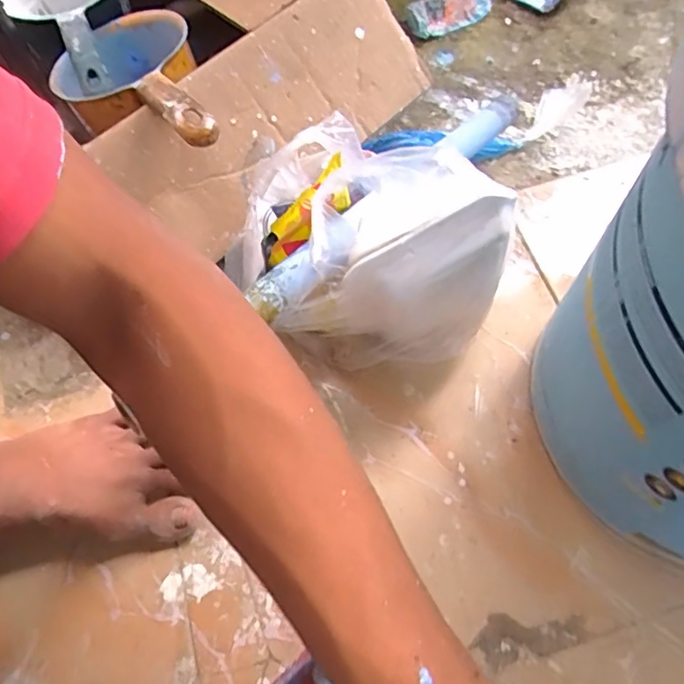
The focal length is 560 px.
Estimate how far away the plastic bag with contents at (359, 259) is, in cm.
45.3
